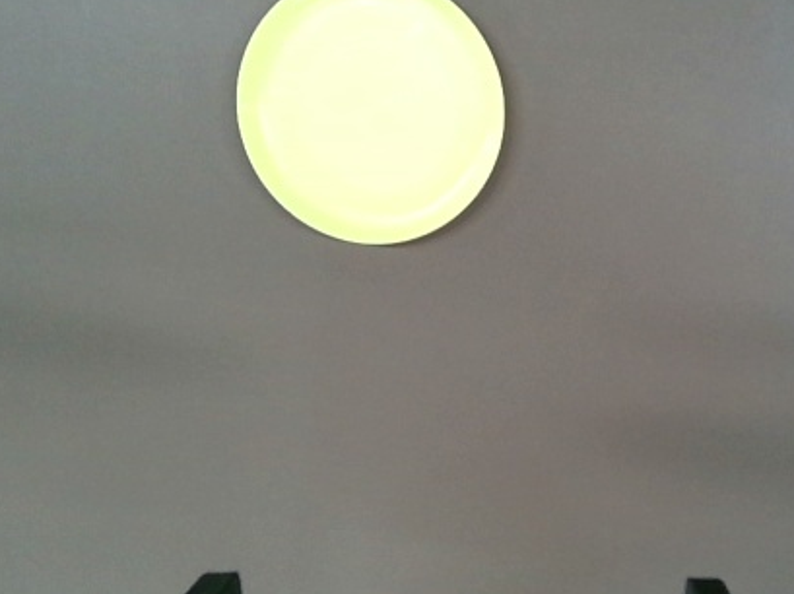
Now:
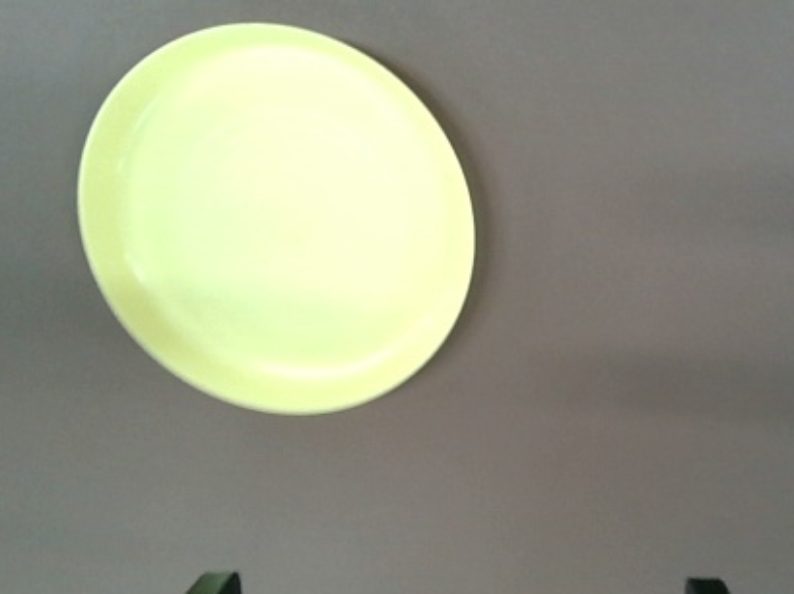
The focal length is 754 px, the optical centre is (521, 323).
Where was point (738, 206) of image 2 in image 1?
[676, 121]
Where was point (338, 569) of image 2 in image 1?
[376, 381]
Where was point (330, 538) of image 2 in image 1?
[373, 354]
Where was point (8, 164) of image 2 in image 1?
[183, 54]
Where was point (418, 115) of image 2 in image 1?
[473, 40]
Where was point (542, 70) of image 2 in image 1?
[554, 20]
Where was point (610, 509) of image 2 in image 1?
[579, 340]
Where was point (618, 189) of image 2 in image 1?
[598, 103]
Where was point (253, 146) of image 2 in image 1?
[358, 54]
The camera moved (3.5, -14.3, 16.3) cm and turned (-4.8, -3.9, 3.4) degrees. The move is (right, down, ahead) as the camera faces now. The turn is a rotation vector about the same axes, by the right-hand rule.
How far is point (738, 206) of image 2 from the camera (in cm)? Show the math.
Same point in image 1: (676, 121)
Lens distortion: small
With the camera's turn undone = (676, 121) rotated by (4.8, 3.9, -3.4) degrees = (721, 37)
Parallax in y = 37 − 206 = -169 px
Pixels from centre = 37 − 323 = -286 px
Depth = (focal length × move down − pixels from centre × move ahead) ÷ parallax = (754 × (-14.3) − (-286) × 16.3) ÷ (-169) = (-10782.2 − (-4661.8)) ÷ (-169) = -6120.4 ÷ (-169) = 36.2 cm
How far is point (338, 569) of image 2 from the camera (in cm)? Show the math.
Same point in image 1: (376, 381)
Lens distortion: small
With the camera's turn undone = (376, 381) rotated by (4.8, 3.9, -3.4) degrees = (431, 324)
Parallax in y = 324 − 569 = -245 px
Pixels from centre = 324 − 323 = 1 px
Depth = (focal length × move down − pixels from centre × move ahead) ÷ parallax = (754 × (-14.3) − 1 × 16.3) ÷ (-245) = (-10782.2 − 16.3) ÷ (-245) = -10798.5 ÷ (-245) = 44.1 cm
